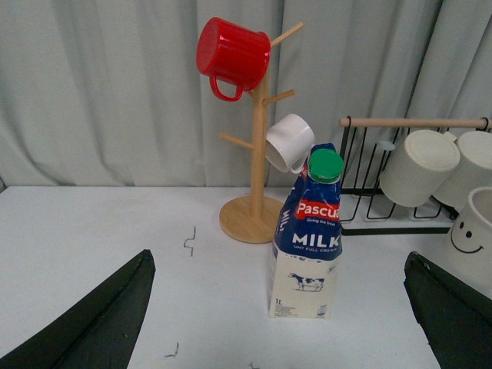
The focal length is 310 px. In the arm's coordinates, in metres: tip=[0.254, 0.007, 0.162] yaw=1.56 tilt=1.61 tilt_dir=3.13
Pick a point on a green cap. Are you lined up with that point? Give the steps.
Green cap: at (325, 161)
Going straight down, the gripper lands: below the image
Gap right in the image ≈ 0.065 m
Gap up in the image ≈ 0.176 m
Image right, in the arm's axes = (cos(yaw), sin(yaw)) = (cos(1.56), sin(1.56)) = (0.011, 1.000)
Image up, in the arm's axes = (-sin(yaw), cos(yaw)) = (-1.000, 0.011)
Move = gap right × image right + gap up × image up = 0.065 × (0.011, 1.000) + 0.176 × (-1.000, 0.011) = (-0.175, 0.067) m
Goal = tip + move = (0.254, 0.007) + (-0.175, 0.067) = (0.079, 0.074) m
Length of the move = √((-0.175)² + 0.067²) = 0.187 m
Lined up (within 0.02 m)? 0.187 ≥ 0.02, so no
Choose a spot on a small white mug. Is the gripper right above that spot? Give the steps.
Small white mug: at (420, 163)
Going straight down, the gripper lands: below the image
Gap right in the image ≈ 0.232 m
Gap up in the image ≈ 0.300 m
Image right, in the arm's axes = (cos(yaw), sin(yaw)) = (cos(1.56), sin(1.56)) = (0.011, 1.000)
Image up, in the arm's axes = (-sin(yaw), cos(yaw)) = (-1.000, 0.011)
Move = gap right × image right + gap up × image up = 0.232 × (0.011, 1.000) + 0.300 × (-1.000, 0.011) = (-0.297, 0.235) m
Goal = tip + move = (0.254, 0.007) + (-0.297, 0.235) = (-0.043, 0.242) m
Length of the move = √((-0.297)² + 0.235²) = 0.379 m
Lined up (within 0.02 m)? 0.379 ≥ 0.02, so no
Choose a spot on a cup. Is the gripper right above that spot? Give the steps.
Cup: at (233, 53)
Going straight down, the gripper lands: below the image
Gap right in the image ≈ -0.023 m
Gap up in the image ≈ 0.298 m
Image right, in the arm's axes = (cos(yaw), sin(yaw)) = (cos(1.56), sin(1.56)) = (0.011, 1.000)
Image up, in the arm's axes = (-sin(yaw), cos(yaw)) = (-1.000, 0.011)
Move = gap right × image right + gap up × image up = -0.023 × (0.011, 1.000) + 0.298 × (-1.000, 0.011) = (-0.298, -0.020) m
Goal = tip + move = (0.254, 0.007) + (-0.298, -0.020) = (-0.044, -0.013) m
Length of the move = √((-0.298)² + (-0.020)²) = 0.299 m
Lined up (within 0.02 m)? 0.299 ≥ 0.02, so no
